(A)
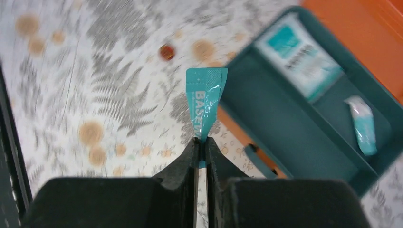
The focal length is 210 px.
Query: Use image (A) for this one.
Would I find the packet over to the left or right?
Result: right
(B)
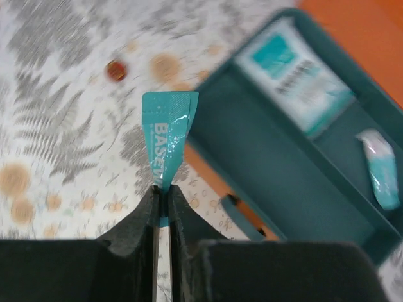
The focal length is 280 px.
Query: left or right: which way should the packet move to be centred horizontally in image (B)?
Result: left
